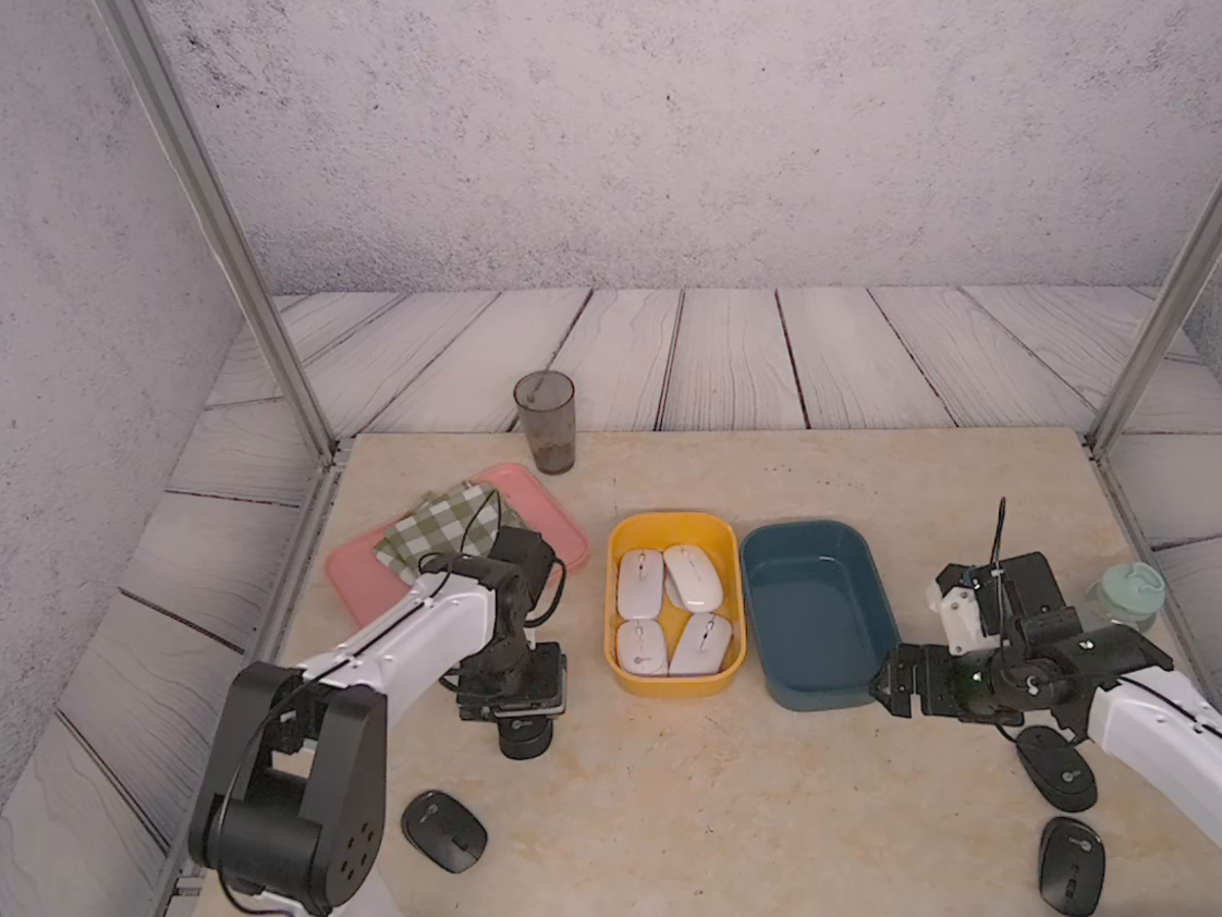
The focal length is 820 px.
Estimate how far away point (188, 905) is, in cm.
83.3
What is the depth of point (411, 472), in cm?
121.2
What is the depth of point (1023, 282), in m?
1.082
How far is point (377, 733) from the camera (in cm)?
48.0
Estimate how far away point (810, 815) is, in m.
0.880
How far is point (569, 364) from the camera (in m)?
1.175
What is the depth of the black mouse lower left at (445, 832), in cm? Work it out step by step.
Edges: (413, 802), (477, 862)
Physical size ≈ 9.1 cm
Size in the image = √((477 - 413)² + (862 - 802)²) = 88 px
Distance from the camera = focal length · physical size / size in the image = 820 · 9.1 / 88 = 84.8 cm
